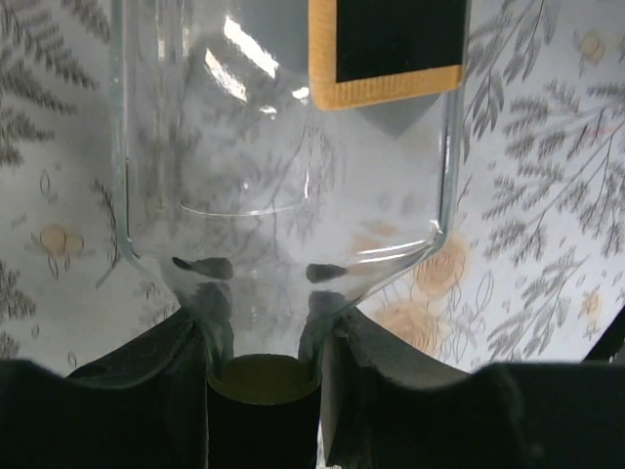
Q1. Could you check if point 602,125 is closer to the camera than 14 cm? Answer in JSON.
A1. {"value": false}

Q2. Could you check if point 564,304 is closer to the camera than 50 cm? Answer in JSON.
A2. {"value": true}

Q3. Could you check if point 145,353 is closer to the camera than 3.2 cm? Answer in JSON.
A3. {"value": false}

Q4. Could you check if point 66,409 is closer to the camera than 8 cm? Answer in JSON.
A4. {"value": true}

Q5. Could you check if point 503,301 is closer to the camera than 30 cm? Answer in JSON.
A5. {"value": true}

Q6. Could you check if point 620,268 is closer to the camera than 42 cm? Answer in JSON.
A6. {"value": true}

